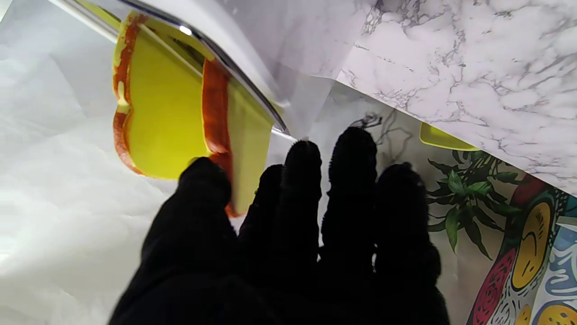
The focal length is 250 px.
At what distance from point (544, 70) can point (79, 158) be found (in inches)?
37.86

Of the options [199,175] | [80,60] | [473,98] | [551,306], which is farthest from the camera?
[551,306]

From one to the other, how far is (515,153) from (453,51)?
0.955 ft

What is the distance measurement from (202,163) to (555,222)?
1.104m

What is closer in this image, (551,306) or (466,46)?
(466,46)

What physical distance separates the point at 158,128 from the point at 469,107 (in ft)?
1.362

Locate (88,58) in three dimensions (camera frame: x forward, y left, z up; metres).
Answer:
(0.665, 0.533, 0.313)

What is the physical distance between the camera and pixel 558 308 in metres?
0.712

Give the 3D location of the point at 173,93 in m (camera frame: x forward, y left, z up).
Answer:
(0.138, 0.061, 0.045)

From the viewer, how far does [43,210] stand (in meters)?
0.712

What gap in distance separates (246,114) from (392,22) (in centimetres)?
23.3

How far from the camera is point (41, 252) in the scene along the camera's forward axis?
2.355ft

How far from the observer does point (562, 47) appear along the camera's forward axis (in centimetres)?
20.4

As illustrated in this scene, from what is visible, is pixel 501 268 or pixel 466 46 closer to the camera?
pixel 466 46

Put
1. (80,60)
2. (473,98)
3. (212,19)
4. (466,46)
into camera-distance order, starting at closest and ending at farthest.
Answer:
(212,19), (466,46), (473,98), (80,60)

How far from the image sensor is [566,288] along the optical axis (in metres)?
0.719

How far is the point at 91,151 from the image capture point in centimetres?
70.1

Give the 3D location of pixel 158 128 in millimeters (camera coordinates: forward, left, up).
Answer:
(136, 69, 24)

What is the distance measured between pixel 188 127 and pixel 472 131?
47.8cm

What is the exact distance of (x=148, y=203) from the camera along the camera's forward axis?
77.1 centimetres

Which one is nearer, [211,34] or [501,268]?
[211,34]

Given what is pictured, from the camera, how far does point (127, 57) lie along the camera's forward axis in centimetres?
11.7

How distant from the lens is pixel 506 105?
316 millimetres
